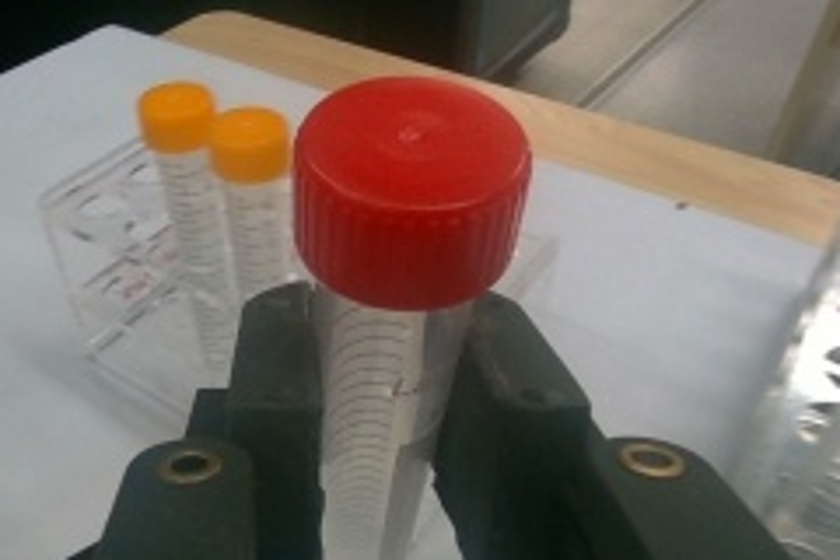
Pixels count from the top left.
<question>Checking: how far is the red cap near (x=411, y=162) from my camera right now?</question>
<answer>Approximately 6.4 cm</answer>
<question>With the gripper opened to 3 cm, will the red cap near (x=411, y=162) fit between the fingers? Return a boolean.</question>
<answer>True</answer>
